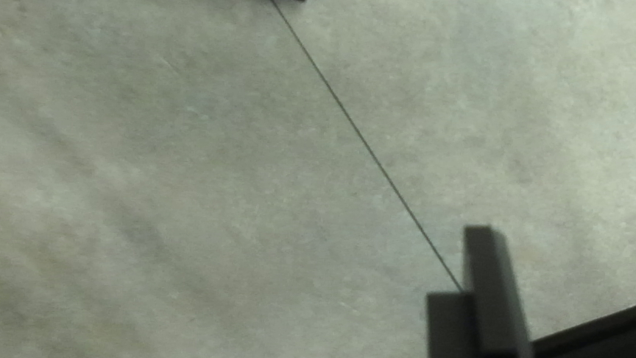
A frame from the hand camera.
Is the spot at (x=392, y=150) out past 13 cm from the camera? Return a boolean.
True
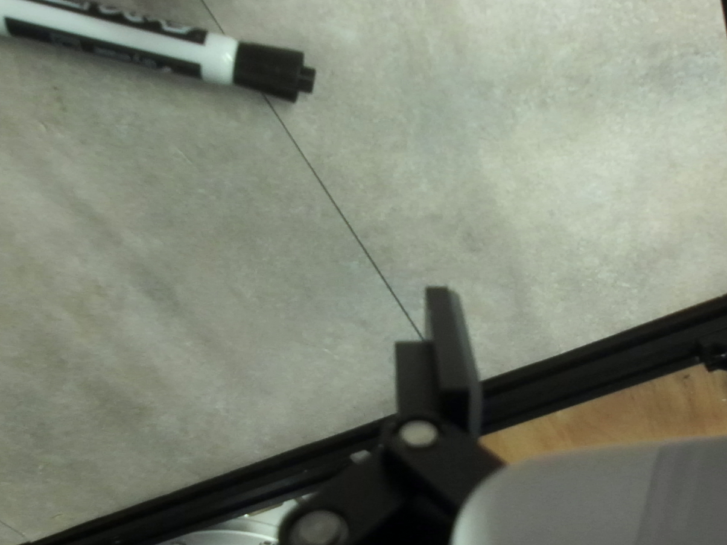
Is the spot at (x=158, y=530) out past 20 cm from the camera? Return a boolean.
True
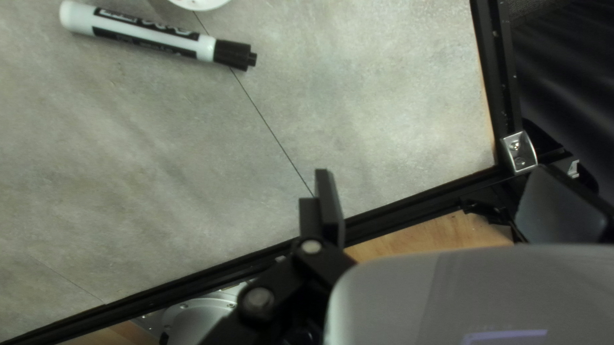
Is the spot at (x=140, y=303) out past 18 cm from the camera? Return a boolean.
True
